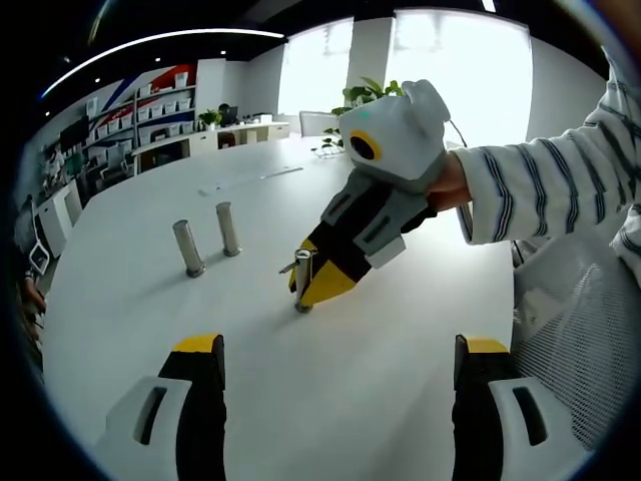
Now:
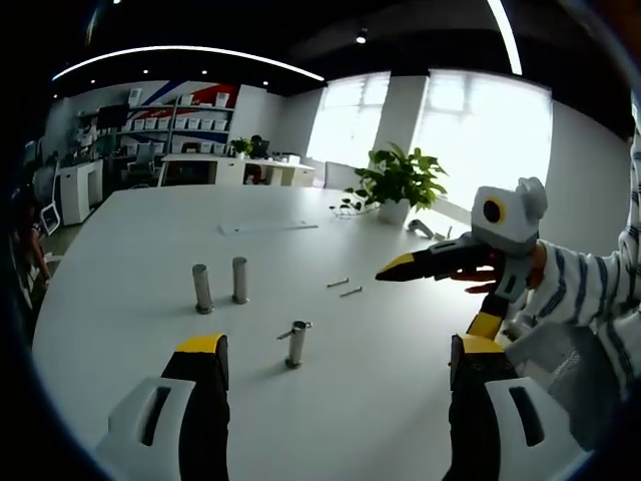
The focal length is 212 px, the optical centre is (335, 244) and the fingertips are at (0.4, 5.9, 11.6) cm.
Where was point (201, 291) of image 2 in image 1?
[188, 253]
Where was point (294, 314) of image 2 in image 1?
[295, 251]
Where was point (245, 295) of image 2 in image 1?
[237, 244]
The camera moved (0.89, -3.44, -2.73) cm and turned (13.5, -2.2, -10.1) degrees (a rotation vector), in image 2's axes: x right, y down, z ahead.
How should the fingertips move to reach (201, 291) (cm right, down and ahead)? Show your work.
In image 1: (188, 253)
Lens distortion: too large to triangulate
Depth: about 22.1 cm
Right of the camera: about -16.5 cm
Down from the camera: about 5.8 cm
Offset = (right, down, depth) - fingertips = (-16.5, 5.8, 22.1) - (0.4, 5.9, 11.6) = (-16.9, -0.1, 10.5) cm
Is that point where the fingertips would close? no
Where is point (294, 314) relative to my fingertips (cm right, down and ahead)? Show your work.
In image 1: (295, 251)
Lens distortion: too large to triangulate
Depth: about 28.5 cm
Right of the camera: about -5.7 cm
Down from the camera: about 9.8 cm
Offset = (right, down, depth) - fingertips = (-5.7, 9.8, 28.5) - (0.4, 5.9, 11.6) = (-6.1, 3.9, 16.9) cm
Is that point where the fingertips would close? no
